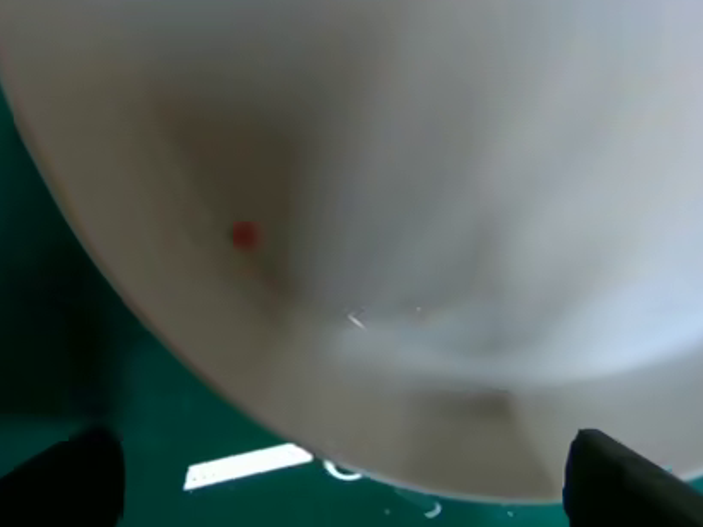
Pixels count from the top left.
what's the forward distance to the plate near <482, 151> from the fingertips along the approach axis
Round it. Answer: 3 centimetres
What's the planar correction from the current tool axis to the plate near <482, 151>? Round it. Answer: right: 3 centimetres, then up: 4 centimetres
